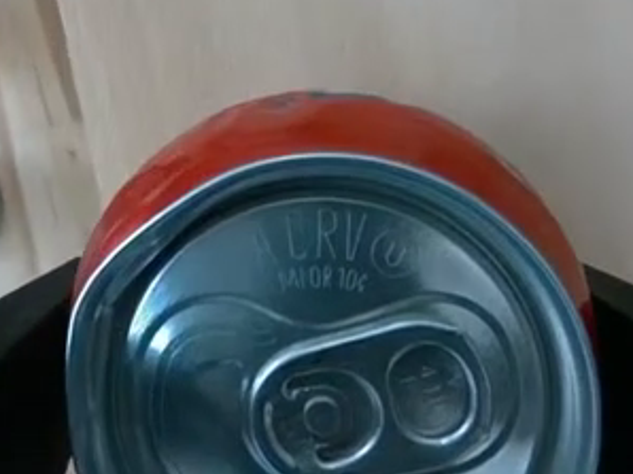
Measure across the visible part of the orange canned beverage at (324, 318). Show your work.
True size ≈ 5.5 cm
Opposite edges: (73, 318), (589, 318)
Size in the image = 589 − 73 = 516 px
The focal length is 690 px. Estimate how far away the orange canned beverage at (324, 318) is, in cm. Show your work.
Distance = focal length × true size ÷ size in the image = 690 × 5.5 ÷ 516 = 7.4 cm
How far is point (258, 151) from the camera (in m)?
0.073
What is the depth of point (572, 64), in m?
0.182
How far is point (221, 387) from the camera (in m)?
0.074
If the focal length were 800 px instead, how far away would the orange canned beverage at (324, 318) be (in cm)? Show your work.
Distance = focal length × true size ÷ size in the image = 800 × 5.5 ÷ 516 = 8.5 cm
